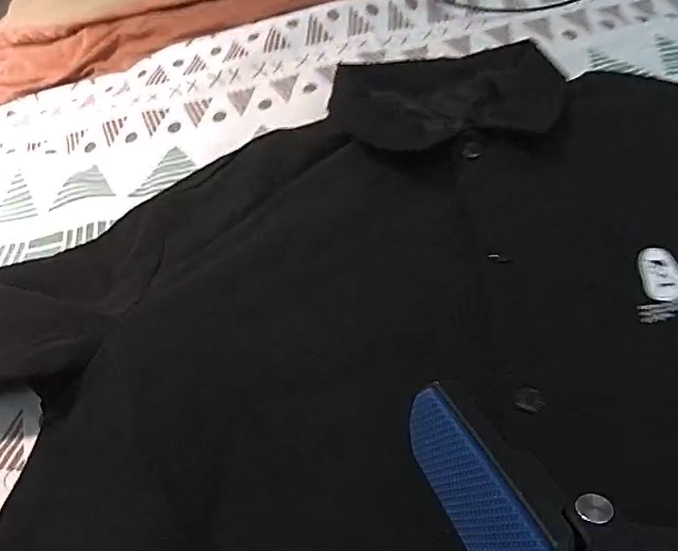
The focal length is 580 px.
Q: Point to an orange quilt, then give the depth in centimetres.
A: (x=176, y=8), 70.2 centimetres
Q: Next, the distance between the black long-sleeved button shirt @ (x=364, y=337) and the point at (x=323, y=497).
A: About 8.1 centimetres.
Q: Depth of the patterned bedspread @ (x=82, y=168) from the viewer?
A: About 47.2 centimetres.
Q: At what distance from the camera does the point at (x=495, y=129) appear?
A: About 37.5 centimetres.
